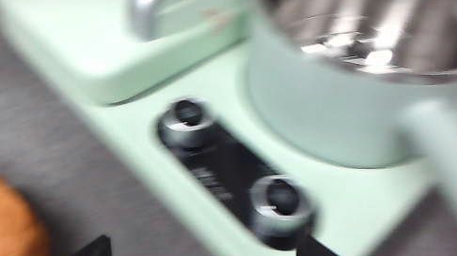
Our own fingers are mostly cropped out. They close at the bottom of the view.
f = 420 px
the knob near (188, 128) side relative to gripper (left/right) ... Left
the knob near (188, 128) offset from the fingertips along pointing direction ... 6.4 inches
